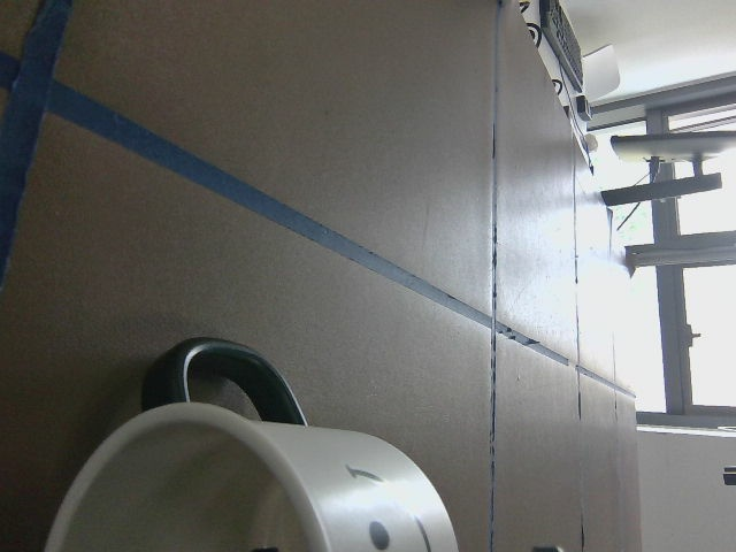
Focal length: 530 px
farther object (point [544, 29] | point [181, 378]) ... Point [544, 29]
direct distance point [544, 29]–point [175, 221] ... 49.4 inches
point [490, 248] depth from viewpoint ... 19.1 inches
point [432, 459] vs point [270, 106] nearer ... Point [270, 106]
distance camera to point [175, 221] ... 7.5 inches
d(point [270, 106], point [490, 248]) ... 11.6 inches
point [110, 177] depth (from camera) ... 6.7 inches
